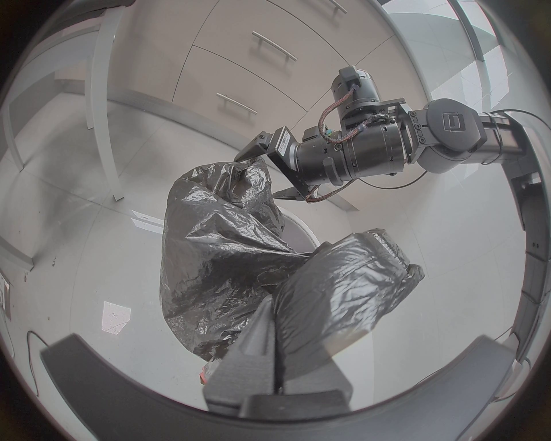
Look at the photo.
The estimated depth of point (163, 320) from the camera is nine inches.
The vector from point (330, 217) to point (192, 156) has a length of thirty-two inches.
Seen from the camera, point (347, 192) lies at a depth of thirty-three inches.
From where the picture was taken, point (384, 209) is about thirty-four inches away.
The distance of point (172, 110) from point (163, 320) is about twenty-nine inches.
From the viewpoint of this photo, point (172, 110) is eighteen inches away.
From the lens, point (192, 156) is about nineteen inches away.
